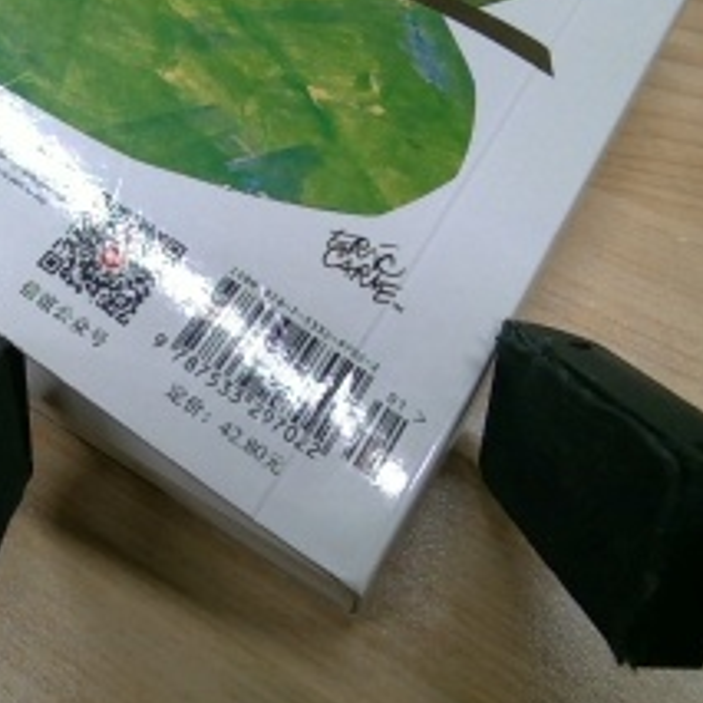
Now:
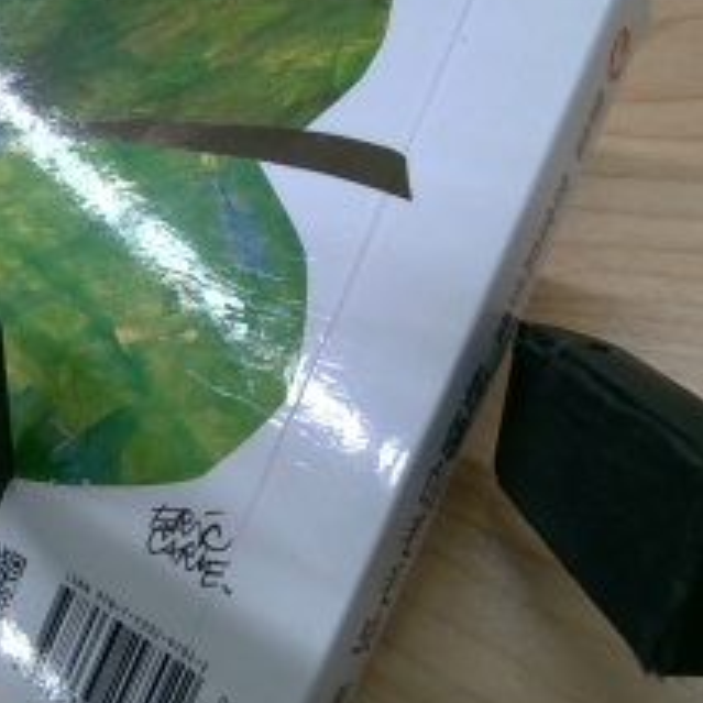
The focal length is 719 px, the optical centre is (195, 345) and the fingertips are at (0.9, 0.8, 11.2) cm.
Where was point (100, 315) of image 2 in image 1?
[295, 71]
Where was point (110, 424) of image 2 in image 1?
[295, 154]
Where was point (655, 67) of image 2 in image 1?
out of view
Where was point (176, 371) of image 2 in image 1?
[362, 132]
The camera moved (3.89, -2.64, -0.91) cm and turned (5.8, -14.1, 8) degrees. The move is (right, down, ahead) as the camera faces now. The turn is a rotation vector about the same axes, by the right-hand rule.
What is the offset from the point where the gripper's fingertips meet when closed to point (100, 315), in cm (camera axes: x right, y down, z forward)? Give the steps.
In image 1: (295, 71)
Lens distortion: small
With the camera's turn undone = (295, 71) rotated by (-5.8, 14.1, -8) degrees = (442, 114)
Disparity in x = 442 - 100 = 342 px
Pixels from centre = 442 - 195 = 247 px
Depth = (focal length * move right - pixels from centre * move ahead) / disparity = (719 * 3.89 - 247 * (-0.91)) / 342 = (2796.91 - (-224.77)) / 342 = 3021.68 / 342 = 8.8 cm
Right of the camera = (x - centre x) * depth / focal length = (100 - 195) * 8.8 / 719 = -1.2 cm
Down from the camera = (y - centre y) * depth / focal length = (315 - 345) * 8.8 / 719 = -0.4 cm
Offset = (right, down, depth) - fingertips = (-1.2, -0.4, 8.8) - (0.9, 0.8, 11.2) = (-2.1, -1.2, -2.4) cm
If I closed now, would that point be between the fingertips? no
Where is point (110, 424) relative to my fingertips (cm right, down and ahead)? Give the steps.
In image 1: (295, 154)
Lens distortion: small
With the camera's turn undone = (295, 154) rotated by (-5.8, 14.1, -8) degrees = (456, 196)
Disparity in x = 456 - 110 = 346 px
Pixels from centre = 456 - 195 = 261 px
Depth = (focal length * move right - pixels from centre * move ahead) / disparity = (719 * 3.89 - 261 * (-0.91)) / 346 = (2796.91 - (-237.51)) / 346 = 3034.42 / 346 = 8.8 cm
Right of the camera = (x - centre x) * depth / focal length = (110 - 195) * 8.8 / 719 = -1.0 cm
Down from the camera = (y - centre y) * depth / focal length = (424 - 345) * 8.8 / 719 = 1.0 cm
Offset = (right, down, depth) - fingertips = (-1.0, 1.0, 8.8) - (0.9, 0.8, 11.2) = (-1.9, 0.2, -2.4) cm
If I closed now, would that point be between the fingertips? yes
